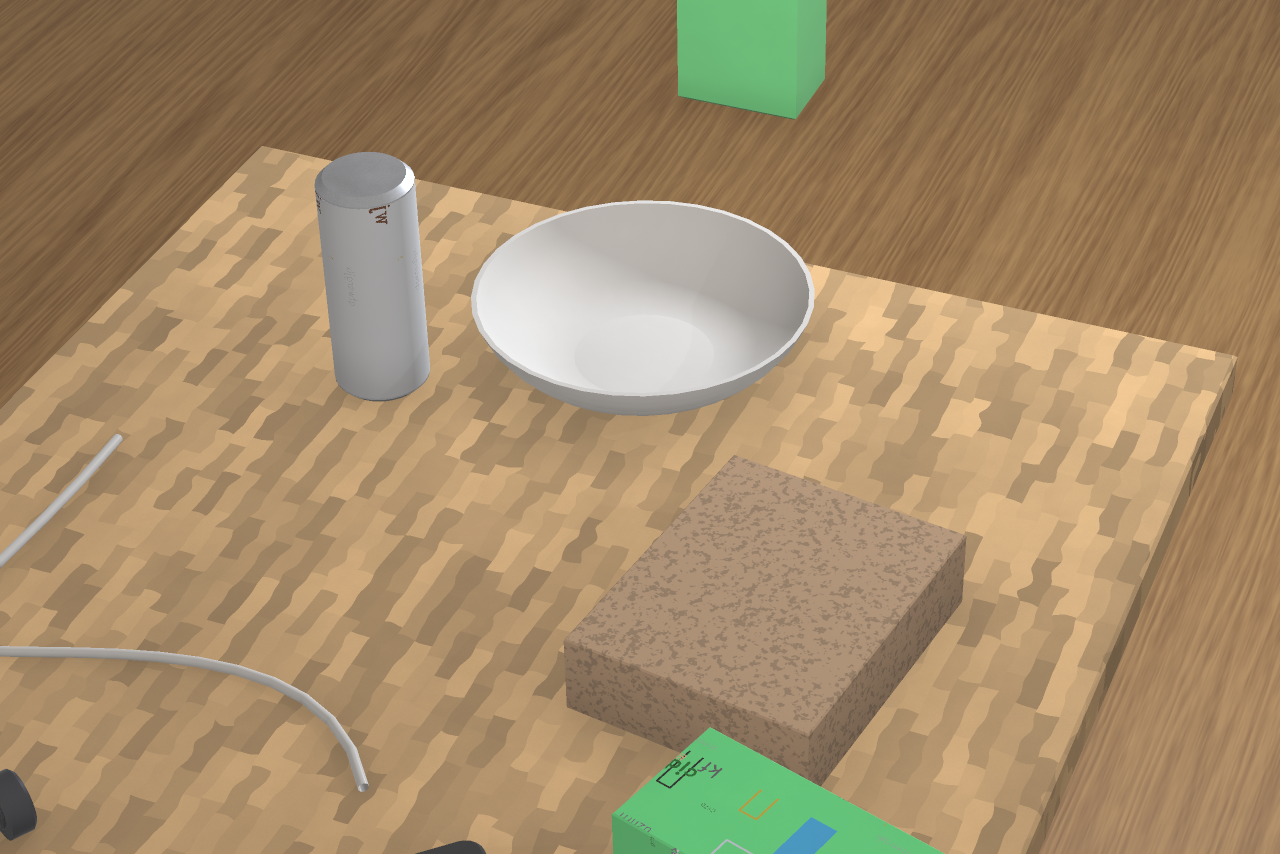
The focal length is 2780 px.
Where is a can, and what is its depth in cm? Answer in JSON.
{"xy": [373, 275], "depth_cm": 148.3}
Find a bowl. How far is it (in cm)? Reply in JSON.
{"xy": [643, 305], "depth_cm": 159.9}
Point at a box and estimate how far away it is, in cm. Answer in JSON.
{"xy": [766, 620], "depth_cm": 132.0}
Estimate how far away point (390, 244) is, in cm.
147.5
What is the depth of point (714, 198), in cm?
285.9
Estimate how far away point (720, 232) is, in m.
1.60
